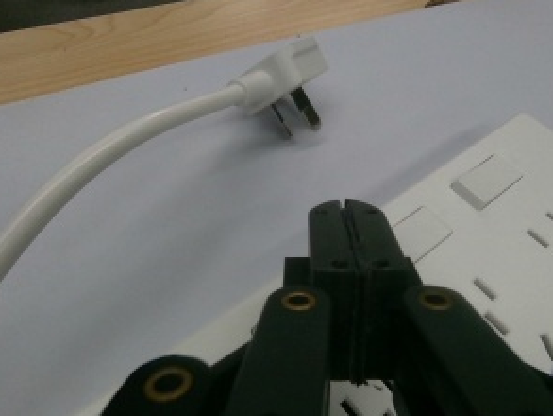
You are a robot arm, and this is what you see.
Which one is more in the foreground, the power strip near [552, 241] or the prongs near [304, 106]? the power strip
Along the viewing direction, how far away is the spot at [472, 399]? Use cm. approx. 5.1 centimetres
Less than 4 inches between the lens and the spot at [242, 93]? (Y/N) N
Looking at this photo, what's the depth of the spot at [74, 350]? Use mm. approx. 134 millimetres
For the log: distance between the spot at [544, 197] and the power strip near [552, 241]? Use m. approx. 0.019 metres
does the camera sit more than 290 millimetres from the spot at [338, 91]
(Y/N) N
